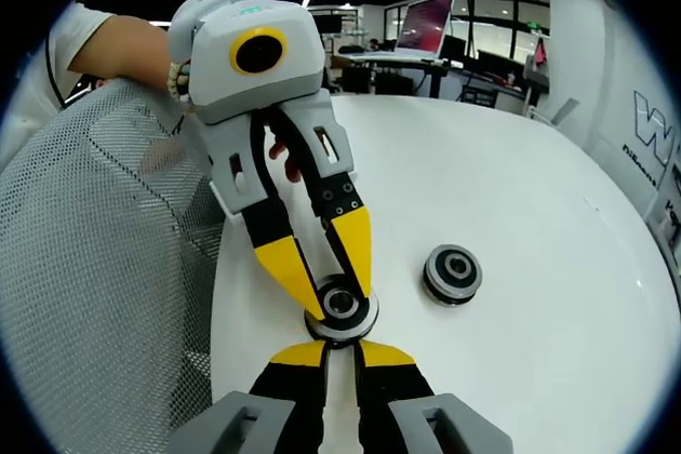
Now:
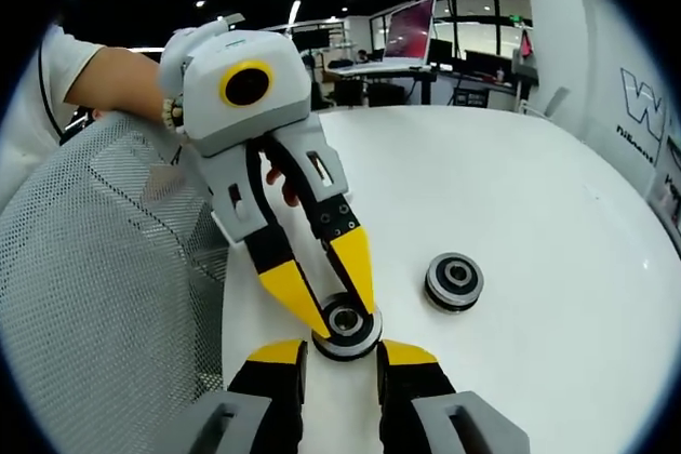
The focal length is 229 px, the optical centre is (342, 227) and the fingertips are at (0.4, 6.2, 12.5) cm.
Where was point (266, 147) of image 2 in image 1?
[271, 120]
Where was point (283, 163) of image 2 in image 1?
[289, 137]
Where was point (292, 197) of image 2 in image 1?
[294, 172]
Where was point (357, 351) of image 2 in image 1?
[350, 335]
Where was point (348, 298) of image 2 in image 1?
[345, 280]
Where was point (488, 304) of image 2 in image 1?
[484, 300]
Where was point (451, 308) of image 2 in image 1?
[447, 301]
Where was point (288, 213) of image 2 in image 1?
[289, 188]
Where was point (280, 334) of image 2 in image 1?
[272, 314]
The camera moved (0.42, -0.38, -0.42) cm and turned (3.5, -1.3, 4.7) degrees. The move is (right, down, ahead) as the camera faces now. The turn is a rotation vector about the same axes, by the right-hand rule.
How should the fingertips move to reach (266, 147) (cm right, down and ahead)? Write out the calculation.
Match in image 1: (271, 120)
Lens distortion: too large to triangulate
Estimated depth ≈ 13.7 cm
Right of the camera ≈ -4.9 cm
Down from the camera ≈ -5.2 cm
From the fingertips = (right, down, depth) - fingertips = (-4.9, -5.2, 13.7) - (0.4, 6.2, 12.5) = (-5.3, -11.4, 1.2) cm
If I closed now, would that point be between the fingertips? no
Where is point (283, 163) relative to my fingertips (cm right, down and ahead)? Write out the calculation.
Match in image 1: (289, 137)
Lens distortion: small
Without the rotation = (289, 137) rotated by (-3.5, 1.3, -4.7) degrees = (289, 157)
Disparity in x = 289 - 283 = 6 px, too small to triangulate
Estimated depth ≈ 13.9 cm
Right of the camera ≈ -3.7 cm
Down from the camera ≈ -4.1 cm
From the fingertips = (right, down, depth) - fingertips = (-3.7, -4.1, 13.9) - (0.4, 6.2, 12.5) = (-4.1, -10.3, 1.4) cm
If I closed now, would that point be between the fingertips? no
